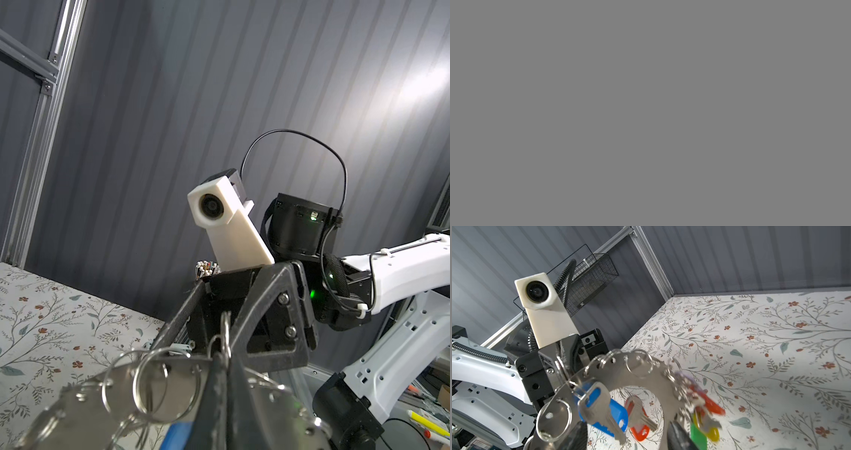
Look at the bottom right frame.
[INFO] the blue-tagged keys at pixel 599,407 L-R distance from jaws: 2cm to the left.
